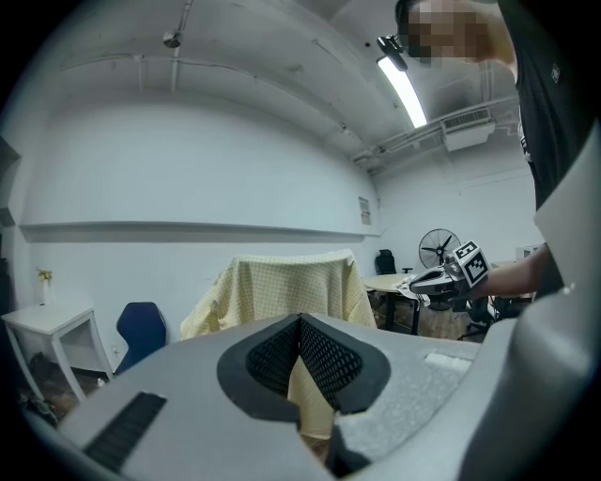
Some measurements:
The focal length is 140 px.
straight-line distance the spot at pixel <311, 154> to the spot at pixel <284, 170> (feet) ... 2
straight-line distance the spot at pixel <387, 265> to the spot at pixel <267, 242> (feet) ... 9
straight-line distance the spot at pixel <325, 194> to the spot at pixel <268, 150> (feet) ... 3
